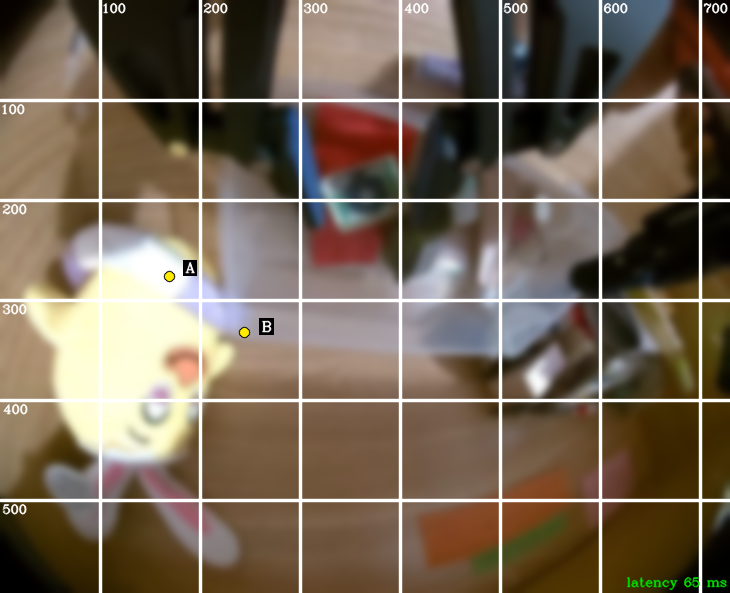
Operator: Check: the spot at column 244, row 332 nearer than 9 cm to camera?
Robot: Nope.
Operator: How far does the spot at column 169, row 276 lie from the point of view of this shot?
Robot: 12.7 cm.
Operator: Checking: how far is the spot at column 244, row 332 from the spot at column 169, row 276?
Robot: 7.1 cm.
